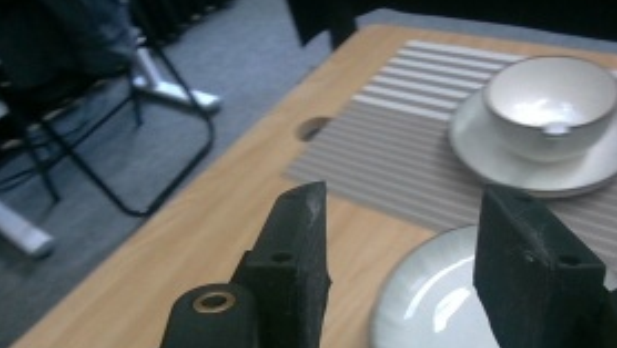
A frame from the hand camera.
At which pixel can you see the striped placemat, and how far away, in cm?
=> (400, 151), 52.3 centimetres
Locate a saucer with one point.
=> (478, 149)
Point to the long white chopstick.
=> Not in the image
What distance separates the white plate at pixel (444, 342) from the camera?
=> 33.9 centimetres
